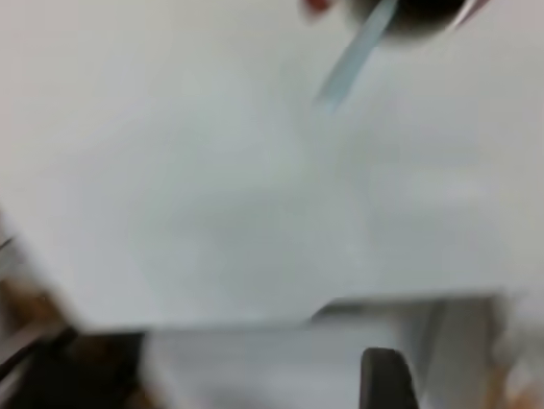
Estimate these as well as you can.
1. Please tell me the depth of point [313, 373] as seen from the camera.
Point [313, 373] sits about 88.4 centimeters away.
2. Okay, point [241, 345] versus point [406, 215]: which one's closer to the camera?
Point [406, 215], it seems.
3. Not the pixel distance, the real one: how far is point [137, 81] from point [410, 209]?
Just about 26.6 centimeters.
